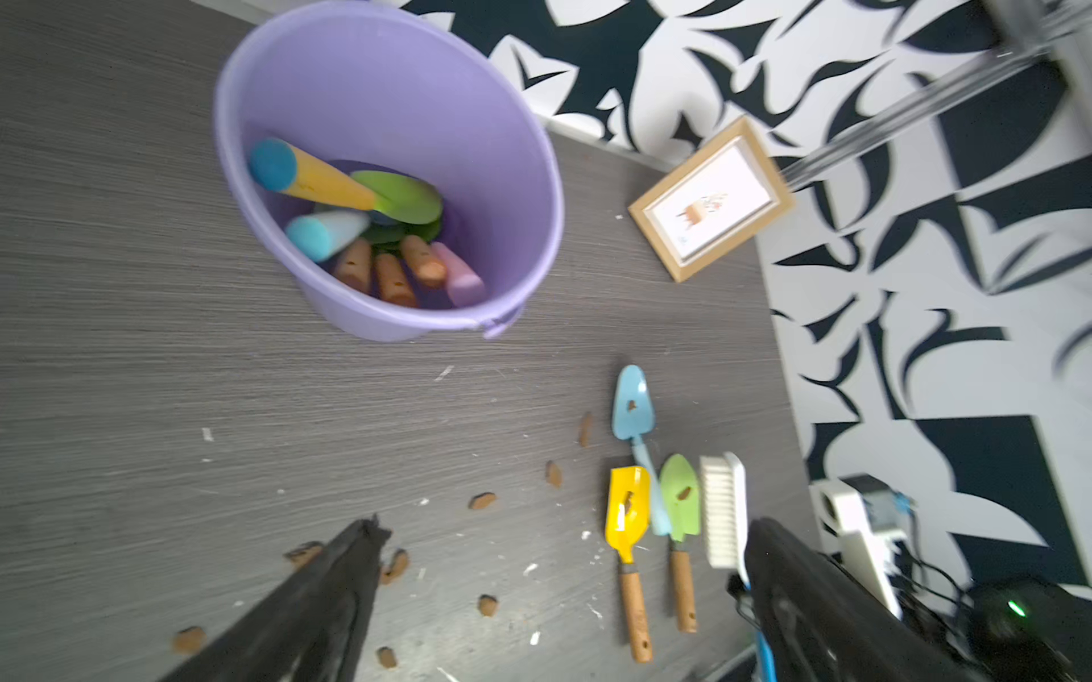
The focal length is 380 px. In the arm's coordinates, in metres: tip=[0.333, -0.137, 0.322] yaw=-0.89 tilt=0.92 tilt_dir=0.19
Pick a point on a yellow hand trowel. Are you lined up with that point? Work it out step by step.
Yellow hand trowel: pixel (627, 505)
Going straight down, the gripper lands at: (379, 484)
Offset right in the image ≈ 0.279 m
Offset up in the image ≈ -0.030 m
Image right, in the arm's axes = (cos(yaw), sin(yaw)) = (cos(-0.89), sin(-0.89)) = (0.629, -0.777)
Image up, in the arm's axes = (-sin(yaw), cos(yaw)) = (0.777, 0.629)
Move = offset right × image right + offset up × image up = 0.279 × (0.629, -0.777) + (-0.030) × (0.777, 0.629) = (0.152, -0.236) m
Target = tip + move = (0.333, -0.137) + (0.152, -0.236) = (0.485, -0.373) m
Distance to move = √(0.152² + (-0.236)²) = 0.281 m
Lined up (within 0.02 m)? 0.281 ≥ 0.02, so no
